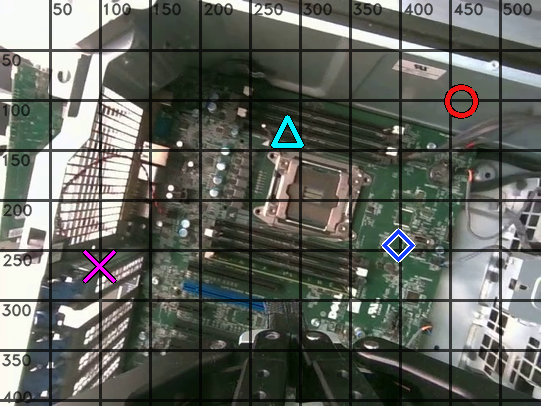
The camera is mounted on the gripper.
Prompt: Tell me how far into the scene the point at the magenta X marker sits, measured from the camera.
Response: 237 mm.

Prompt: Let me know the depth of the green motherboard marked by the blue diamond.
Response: 328 mm.

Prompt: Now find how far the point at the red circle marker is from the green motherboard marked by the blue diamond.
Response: 143 mm.

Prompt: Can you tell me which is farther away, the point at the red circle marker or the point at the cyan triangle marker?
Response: The point at the cyan triangle marker.

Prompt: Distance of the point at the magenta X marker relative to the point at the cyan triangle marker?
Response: 201 mm.

